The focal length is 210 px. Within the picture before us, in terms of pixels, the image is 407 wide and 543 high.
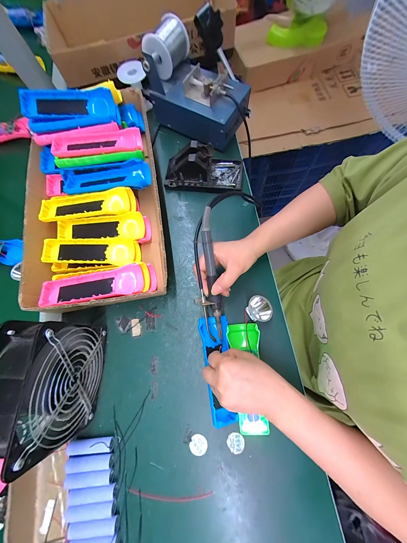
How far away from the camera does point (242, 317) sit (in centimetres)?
36.4

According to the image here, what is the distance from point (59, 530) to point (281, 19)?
1317mm

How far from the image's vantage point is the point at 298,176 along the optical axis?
0.905 meters

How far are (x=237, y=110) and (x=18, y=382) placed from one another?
0.535 meters

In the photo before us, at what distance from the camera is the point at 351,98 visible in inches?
27.32

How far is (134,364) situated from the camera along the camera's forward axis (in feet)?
1.148

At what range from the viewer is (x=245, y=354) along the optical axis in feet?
0.936

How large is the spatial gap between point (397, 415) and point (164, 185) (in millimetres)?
463

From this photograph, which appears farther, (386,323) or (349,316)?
(349,316)

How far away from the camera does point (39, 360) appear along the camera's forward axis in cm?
22.6

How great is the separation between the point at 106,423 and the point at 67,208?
1.254ft

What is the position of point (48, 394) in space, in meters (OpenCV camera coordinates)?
(-0.178, 0.141, 0.236)

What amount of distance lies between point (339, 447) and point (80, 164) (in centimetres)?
55.8

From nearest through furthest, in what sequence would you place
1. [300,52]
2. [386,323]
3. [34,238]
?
[386,323] < [34,238] < [300,52]

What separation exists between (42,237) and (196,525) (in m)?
0.506

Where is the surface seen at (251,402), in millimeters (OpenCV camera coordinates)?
(57, 156, 244)

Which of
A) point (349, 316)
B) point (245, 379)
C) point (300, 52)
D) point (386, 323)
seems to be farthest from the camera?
point (300, 52)

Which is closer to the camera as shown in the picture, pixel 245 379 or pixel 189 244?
pixel 245 379

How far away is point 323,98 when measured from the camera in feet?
2.307

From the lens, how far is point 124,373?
0.346 m

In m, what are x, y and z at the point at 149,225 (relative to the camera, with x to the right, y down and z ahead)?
(-0.103, -0.087, 0.387)

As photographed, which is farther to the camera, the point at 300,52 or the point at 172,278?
the point at 300,52

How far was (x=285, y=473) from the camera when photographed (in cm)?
30.0
